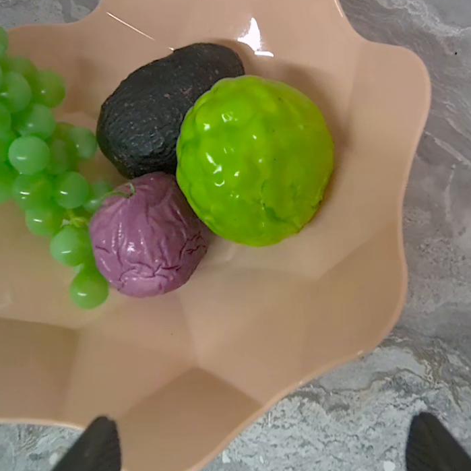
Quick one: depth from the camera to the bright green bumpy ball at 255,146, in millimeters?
192
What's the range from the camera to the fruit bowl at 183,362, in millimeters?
215
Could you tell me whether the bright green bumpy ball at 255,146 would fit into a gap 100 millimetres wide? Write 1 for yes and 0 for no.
1
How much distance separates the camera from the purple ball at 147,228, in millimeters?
207
